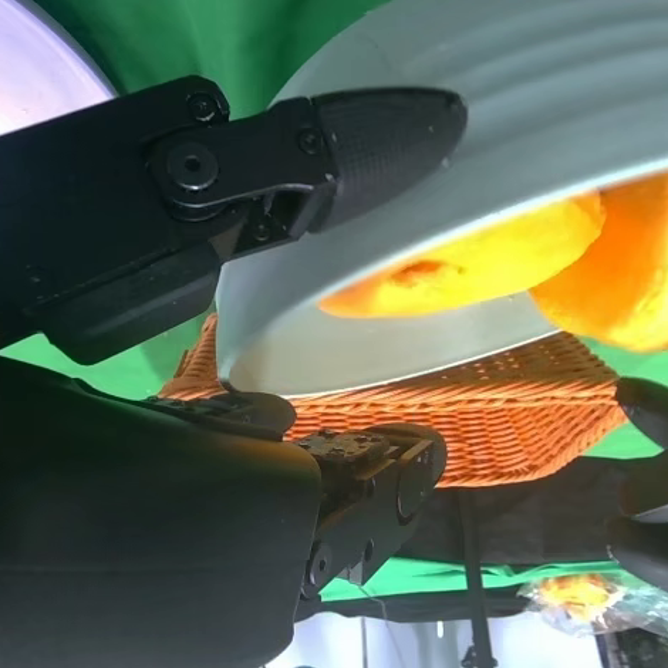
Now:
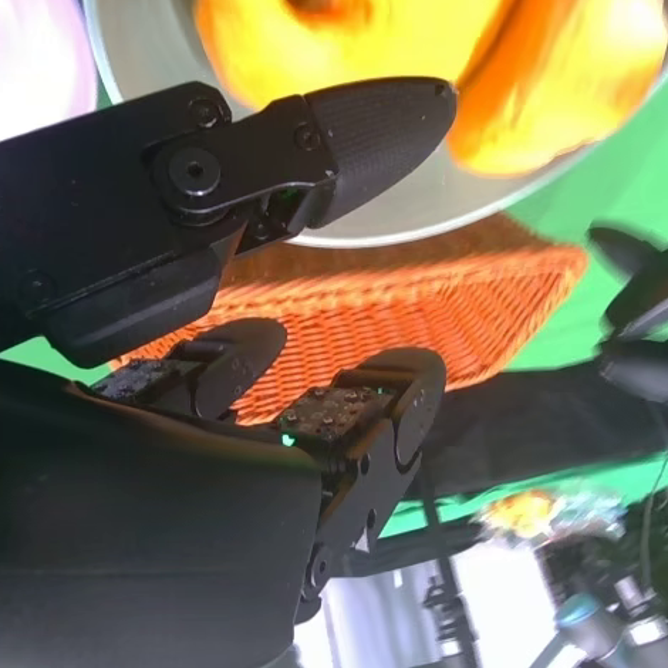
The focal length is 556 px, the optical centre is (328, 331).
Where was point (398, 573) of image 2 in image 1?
[440, 625]
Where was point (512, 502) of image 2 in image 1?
[565, 583]
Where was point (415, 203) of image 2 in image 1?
[453, 340]
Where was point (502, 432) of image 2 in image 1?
[563, 508]
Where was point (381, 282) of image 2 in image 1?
[417, 399]
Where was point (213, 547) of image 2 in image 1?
on the gripper
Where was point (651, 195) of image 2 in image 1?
out of view
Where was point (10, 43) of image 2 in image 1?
hidden
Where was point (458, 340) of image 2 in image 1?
[509, 435]
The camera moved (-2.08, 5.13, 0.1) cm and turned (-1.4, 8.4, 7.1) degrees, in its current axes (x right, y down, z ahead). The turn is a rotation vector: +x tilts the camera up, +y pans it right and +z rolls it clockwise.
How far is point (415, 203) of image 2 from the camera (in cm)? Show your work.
Match in image 1: (453, 340)
Lens distortion: small
Without the rotation = (453, 340) rotated by (1.4, -8.4, -7.1) degrees = (369, 316)
Shift in y = 316 − 203 = 113 px
Pixels from centre = 316 − 331 = -15 px
Depth = (focal length × move down − pixels from centre × move ahead) / shift = (556 × 5.13 − (-15) × 0.1) / 113 = (2852.28 − (-1.5)) / 113 = 2853.78 / 113 = 25.3 cm
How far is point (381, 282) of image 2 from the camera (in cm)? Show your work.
Match in image 1: (417, 399)
Lens distortion: small
Without the rotation = (417, 399) rotated by (1.4, -8.4, -7.1) degrees = (342, 378)
Shift in y = 378 − 282 = 96 px
Pixels from centre = 378 − 331 = 47 px
Depth = (focal length × move down − pixels from centre × move ahead) / shift = (556 × 5.13 − 47 × 0.1) / 96 = (2852.28 − 4.7) / 96 = 2847.58 / 96 = 29.7 cm
